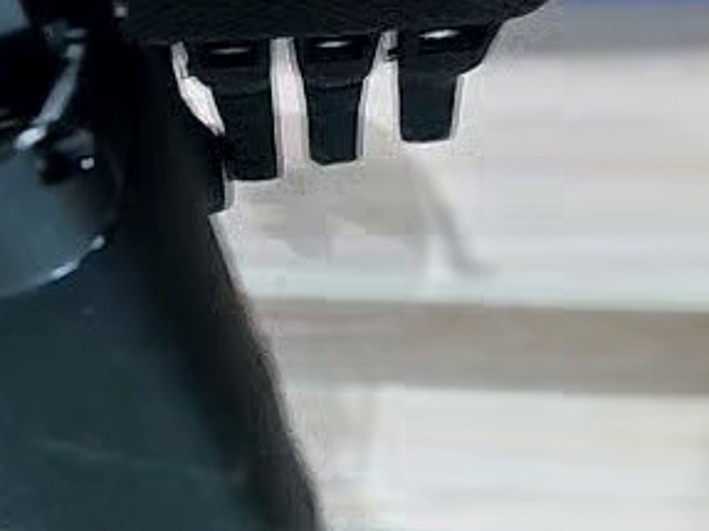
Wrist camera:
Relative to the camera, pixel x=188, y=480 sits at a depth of 9.1 cm.
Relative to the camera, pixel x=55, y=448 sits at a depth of 8.2 cm.
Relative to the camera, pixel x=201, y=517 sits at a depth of 9.6 cm.
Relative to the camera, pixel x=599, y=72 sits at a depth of 26.8 cm.
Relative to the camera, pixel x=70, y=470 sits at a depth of 8.5 cm.
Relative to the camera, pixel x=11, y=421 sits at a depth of 7.8 cm.
